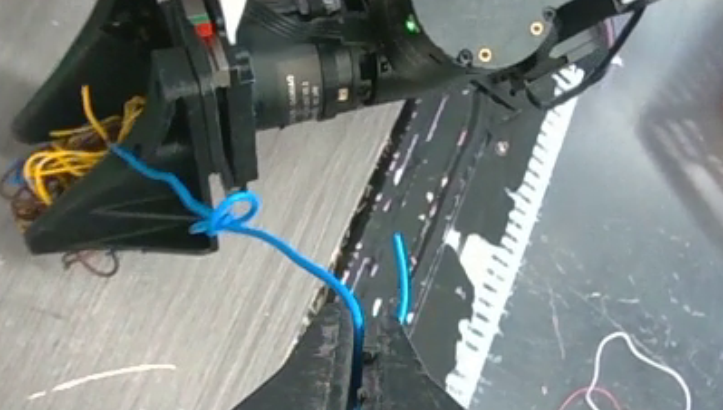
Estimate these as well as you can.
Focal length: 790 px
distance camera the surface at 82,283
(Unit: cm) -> approx. 43.4 cm
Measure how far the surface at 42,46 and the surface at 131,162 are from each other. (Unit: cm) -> approx. 17.2 cm
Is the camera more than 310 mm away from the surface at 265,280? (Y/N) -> Y
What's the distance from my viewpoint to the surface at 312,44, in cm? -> approx. 32.0 cm
